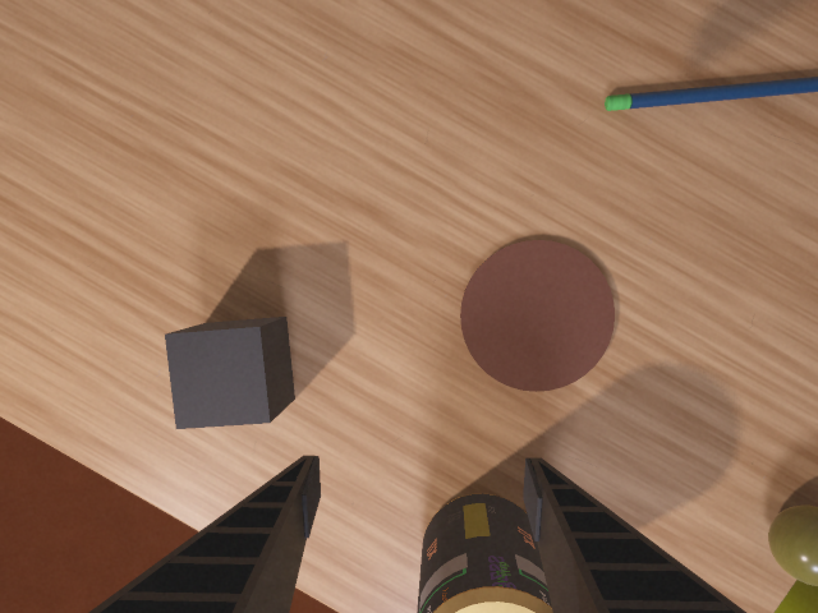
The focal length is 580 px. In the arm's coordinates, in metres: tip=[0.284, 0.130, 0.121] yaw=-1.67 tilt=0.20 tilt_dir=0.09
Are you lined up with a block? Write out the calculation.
Block: at (230, 372)
Spot straight below the gripper: (433, 368)
Error right in the image: about -0.107 m
Error up in the image: about 0.006 m
Image right, in the arm's axes = (cos(yaw), sin(yaw)) = (cos(-1.67), sin(-1.67)) = (-0.099, -0.995)
Image up, in the arm's axes = (-sin(yaw), cos(yaw)) = (0.995, -0.099)
Move = error right * image right + error up * image up = -0.107 * (-0.099, -0.995) + 0.006 * (0.995, -0.099) = (0.017, 0.106) m
Goal = tip + move = (0.284, 0.130) + (0.017, 0.106) = (0.301, 0.236) m
Length of the move = sqrt(0.017^2 + 0.106^2) = 0.107 m
Lined up (within 0.02 m)? 0.107 >= 0.02, so no
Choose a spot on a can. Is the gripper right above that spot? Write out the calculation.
Can: at (481, 560)
Spot straight below the gripper: (433, 368)
Error right in the image: about 0.026 m
Error up in the image: about -0.077 m
Image right, in the arm's axes = (cos(yaw), sin(yaw)) = (cos(-1.67), sin(-1.67)) = (-0.099, -0.995)
Image up, in the arm's axes = (-sin(yaw), cos(yaw)) = (0.995, -0.099)
Move = error right * image right + error up * image up = 0.026 * (-0.099, -0.995) + (-0.077) * (0.995, -0.099) = (-0.079, -0.018) m
Goal = tip + move = (0.284, 0.130) + (-0.079, -0.018) = (0.205, 0.112) m
Length of the move = sqrt((-0.079)^2 + (-0.018)^2) = 0.081 m
Lined up (within 0.02 m)? 0.081 >= 0.02, so no
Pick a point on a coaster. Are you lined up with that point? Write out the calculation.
Coaster: at (537, 316)
Spot straight below the gripper: (433, 368)
Error right in the image: about 0.062 m
Error up in the image: about 0.034 m
Image right, in the arm's axes = (cos(yaw), sin(yaw)) = (cos(-1.67), sin(-1.67)) = (-0.099, -0.995)
Image up, in the arm's axes = (-sin(yaw), cos(yaw)) = (0.995, -0.099)
Move = error right * image right + error up * image up = 0.062 * (-0.099, -0.995) + 0.034 * (0.995, -0.099) = (0.028, -0.065) m
Goal = tip + move = (0.284, 0.130) + (0.028, -0.065) = (0.312, 0.065) m
Length of the move = sqrt(0.028^2 + (-0.065)^2) = 0.071 m
Lined up (within 0.02 m)? 0.071 >= 0.02, so no
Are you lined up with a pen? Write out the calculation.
Pen: at (712, 93)
Spot straight below the gripper: (433, 368)
Error right in the image: about 0.155 m
Error up in the image: about 0.160 m
Image right, in the arm's axes = (cos(yaw), sin(yaw)) = (cos(-1.67), sin(-1.67)) = (-0.099, -0.995)
Image up, in the arm's axes = (-sin(yaw), cos(yaw)) = (0.995, -0.099)
Move = error right * image right + error up * image up = 0.155 * (-0.099, -0.995) + 0.160 * (0.995, -0.099) = (0.144, -0.170) m
Goal = tip + move = (0.284, 0.130) + (0.144, -0.170) = (0.428, -0.040) m
Length of the move = sqrt(0.144^2 + (-0.170)^2) = 0.223 m
Lined up (within 0.02 m)? 0.223 >= 0.02, so no
